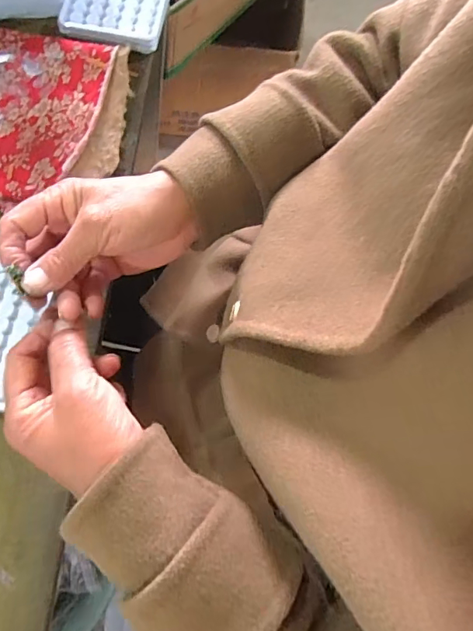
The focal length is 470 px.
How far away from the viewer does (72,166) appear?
35.5 cm

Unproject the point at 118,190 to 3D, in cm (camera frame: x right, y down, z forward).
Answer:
(-7.3, -7.7, 27.0)

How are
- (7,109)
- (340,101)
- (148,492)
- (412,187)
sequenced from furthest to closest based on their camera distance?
(7,109), (340,101), (148,492), (412,187)

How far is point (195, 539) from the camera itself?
9.31 inches

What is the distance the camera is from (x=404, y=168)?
0.218 m

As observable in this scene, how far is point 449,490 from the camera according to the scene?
18.8cm

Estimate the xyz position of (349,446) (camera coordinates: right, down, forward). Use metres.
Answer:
(0.045, 0.054, 0.222)

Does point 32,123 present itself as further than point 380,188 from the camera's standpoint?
Yes

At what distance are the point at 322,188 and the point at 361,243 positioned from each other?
5.9cm

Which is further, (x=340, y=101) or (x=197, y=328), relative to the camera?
(x=197, y=328)

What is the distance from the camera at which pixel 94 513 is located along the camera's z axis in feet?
0.764

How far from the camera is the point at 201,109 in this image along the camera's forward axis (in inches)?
40.00

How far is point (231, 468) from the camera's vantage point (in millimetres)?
379

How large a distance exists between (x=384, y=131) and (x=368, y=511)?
166mm

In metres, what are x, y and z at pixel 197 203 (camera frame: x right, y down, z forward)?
(-0.026, -0.072, 0.287)

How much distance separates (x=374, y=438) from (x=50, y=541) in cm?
24.3

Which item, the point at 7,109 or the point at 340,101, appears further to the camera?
the point at 7,109

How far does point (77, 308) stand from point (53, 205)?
67 millimetres

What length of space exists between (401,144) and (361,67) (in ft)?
0.416

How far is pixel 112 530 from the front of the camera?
233 mm

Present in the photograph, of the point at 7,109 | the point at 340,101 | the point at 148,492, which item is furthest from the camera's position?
the point at 7,109

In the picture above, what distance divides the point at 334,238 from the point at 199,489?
152 mm

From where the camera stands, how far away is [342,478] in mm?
213
